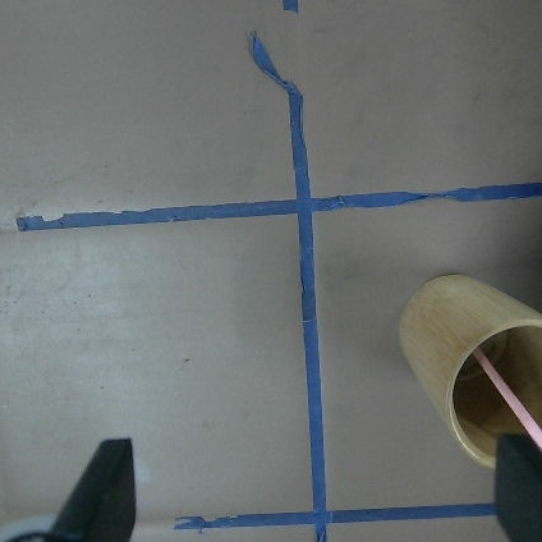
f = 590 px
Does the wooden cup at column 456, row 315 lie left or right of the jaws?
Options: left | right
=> right
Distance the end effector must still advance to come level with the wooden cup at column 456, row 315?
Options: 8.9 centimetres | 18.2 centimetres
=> 18.2 centimetres
